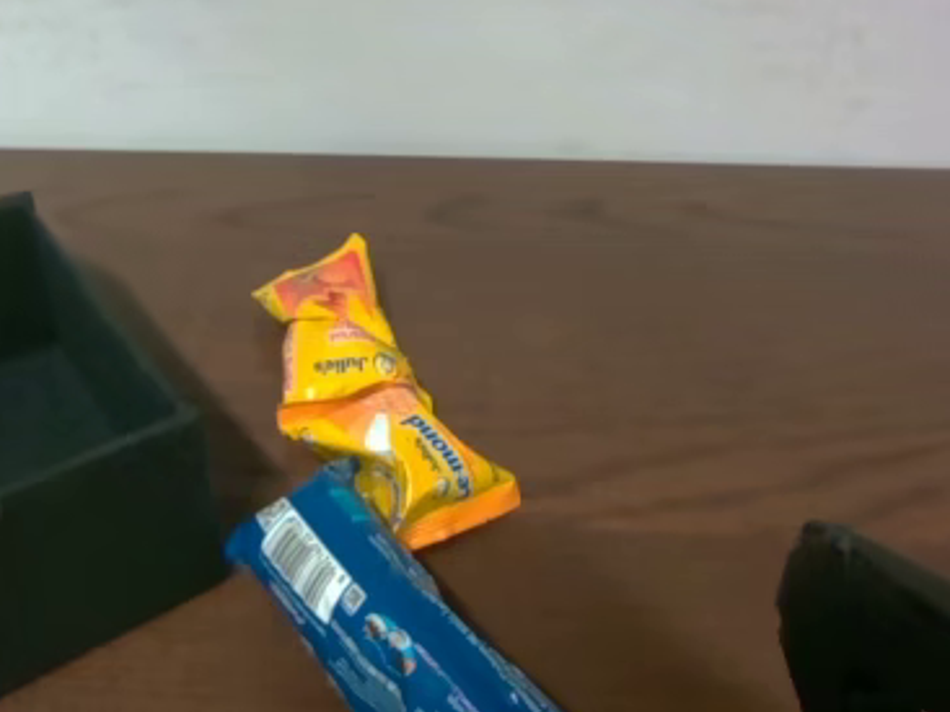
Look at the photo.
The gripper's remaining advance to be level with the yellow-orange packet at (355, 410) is 20.0 cm.
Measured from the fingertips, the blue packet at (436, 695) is 14.4 cm away.
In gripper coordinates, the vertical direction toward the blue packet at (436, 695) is down.
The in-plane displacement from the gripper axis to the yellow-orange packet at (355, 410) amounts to 0.6 cm to the left and 10.7 cm down.
